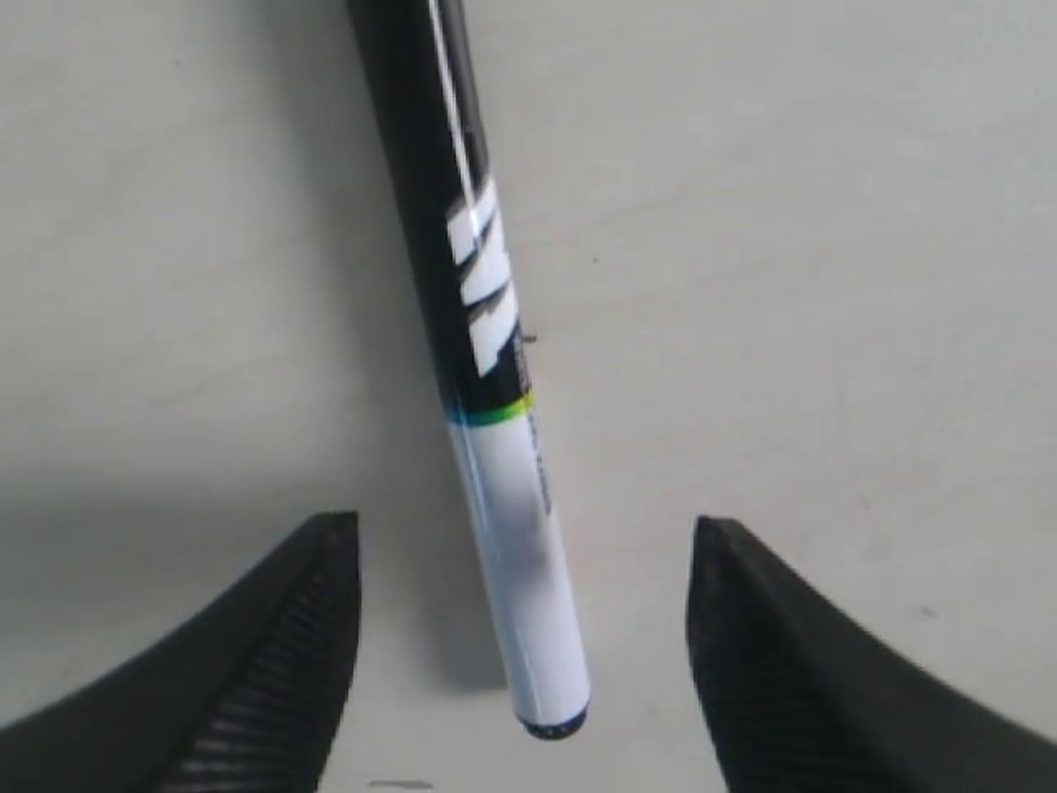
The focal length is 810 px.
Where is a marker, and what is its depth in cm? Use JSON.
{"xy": [413, 40], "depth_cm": 10.8}
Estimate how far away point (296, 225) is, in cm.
12.7
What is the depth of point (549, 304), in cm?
13.4
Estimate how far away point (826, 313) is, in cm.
13.8
